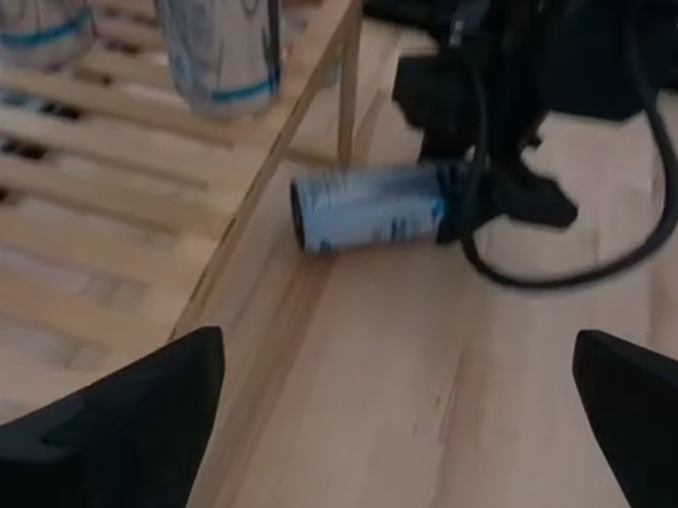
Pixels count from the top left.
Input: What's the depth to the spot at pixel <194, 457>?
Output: Its depth is about 9.2 centimetres.
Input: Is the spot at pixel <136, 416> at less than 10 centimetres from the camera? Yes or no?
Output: Yes
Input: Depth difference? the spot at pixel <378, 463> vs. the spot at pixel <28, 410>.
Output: By about 15.4 centimetres.
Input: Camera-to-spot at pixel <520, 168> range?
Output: Roughly 32.6 centimetres.
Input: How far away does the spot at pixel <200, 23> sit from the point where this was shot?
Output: About 21.1 centimetres.
